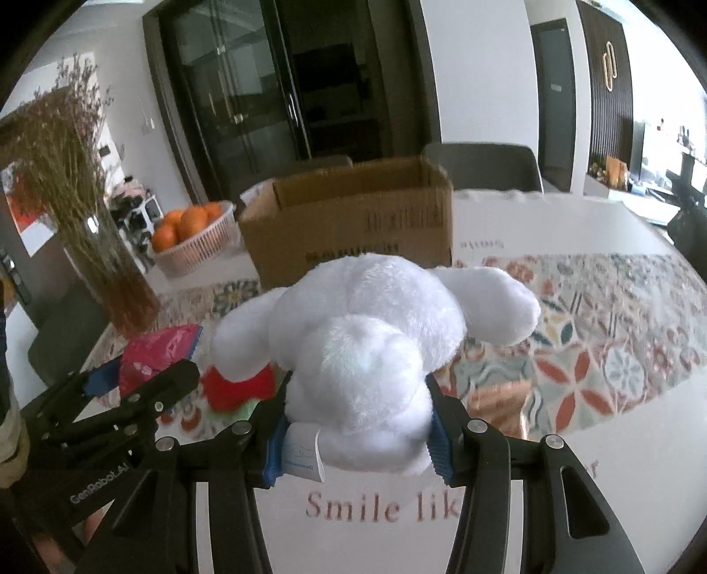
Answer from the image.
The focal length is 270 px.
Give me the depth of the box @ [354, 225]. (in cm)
Maybe 27.1 cm.
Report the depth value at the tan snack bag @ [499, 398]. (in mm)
It's about 198 mm away.
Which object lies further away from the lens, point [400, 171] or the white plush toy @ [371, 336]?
point [400, 171]
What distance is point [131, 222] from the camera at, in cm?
Point [131, 222] sits about 136.1 cm away.
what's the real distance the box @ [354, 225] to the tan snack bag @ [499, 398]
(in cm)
It's about 21.5 cm.
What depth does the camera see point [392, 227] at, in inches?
About 10.7 in.
